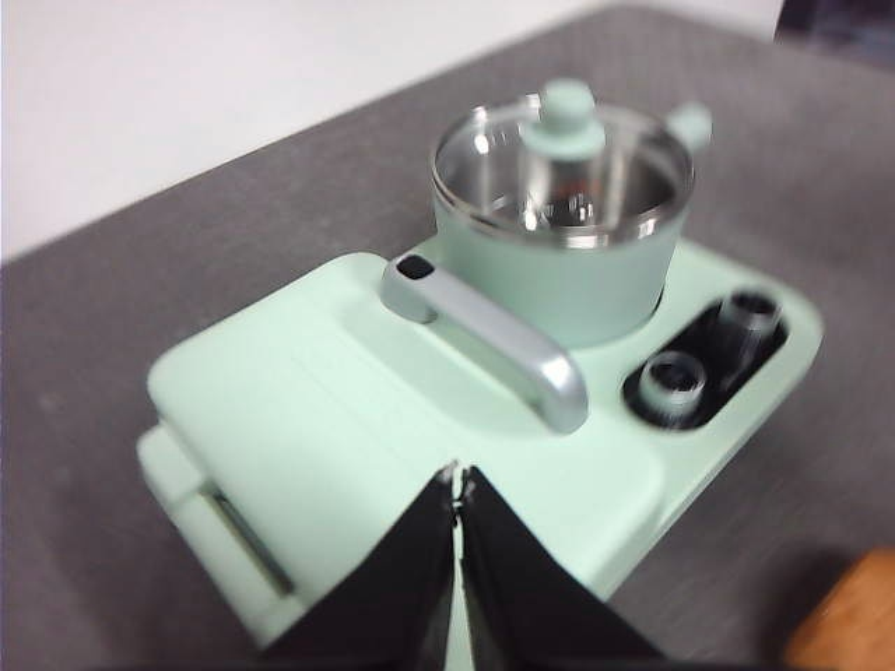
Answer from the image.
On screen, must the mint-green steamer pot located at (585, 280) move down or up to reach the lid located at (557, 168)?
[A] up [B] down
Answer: [A] up
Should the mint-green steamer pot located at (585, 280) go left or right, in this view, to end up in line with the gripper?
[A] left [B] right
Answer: [A] left
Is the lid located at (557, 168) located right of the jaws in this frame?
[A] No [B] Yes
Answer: [B] Yes
